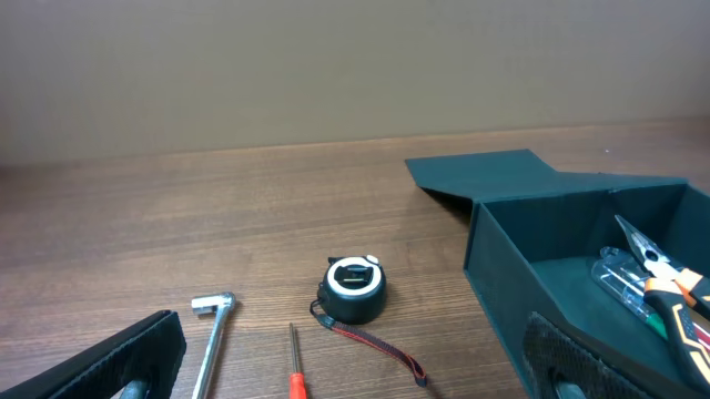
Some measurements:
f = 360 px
**Looking at the image, how far left or right of the fingertips is the orange-and-black pliers at (677,288)?**
Right: 23.2 cm.

**fingertips to the orange-and-black pliers at (677,288), forward component along the gripper's pointing direction only?**
13.3 cm.

